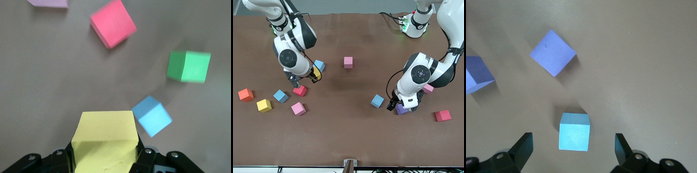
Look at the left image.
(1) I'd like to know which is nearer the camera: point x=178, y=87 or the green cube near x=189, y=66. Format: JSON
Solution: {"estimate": "green cube near x=189, y=66"}
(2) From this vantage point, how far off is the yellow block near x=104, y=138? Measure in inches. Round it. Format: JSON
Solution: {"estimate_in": 5}
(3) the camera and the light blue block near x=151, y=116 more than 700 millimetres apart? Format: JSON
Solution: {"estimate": false}
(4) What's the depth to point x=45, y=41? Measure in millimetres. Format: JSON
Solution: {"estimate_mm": 284}
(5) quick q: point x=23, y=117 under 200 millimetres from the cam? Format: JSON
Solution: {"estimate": false}
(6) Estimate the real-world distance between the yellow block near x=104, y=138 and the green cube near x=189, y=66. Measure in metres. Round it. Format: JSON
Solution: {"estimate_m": 0.25}
